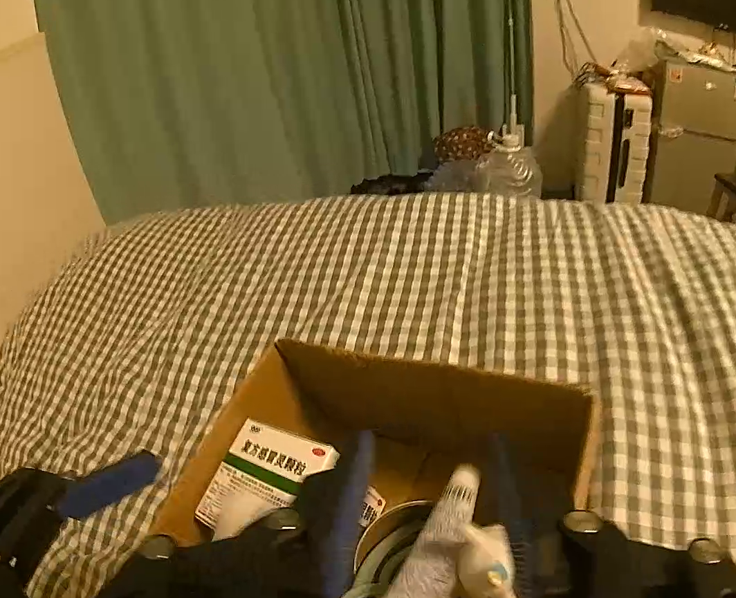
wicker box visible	false
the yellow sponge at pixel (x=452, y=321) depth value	no yellow sponge in view
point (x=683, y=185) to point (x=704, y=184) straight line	11 centimetres
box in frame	true
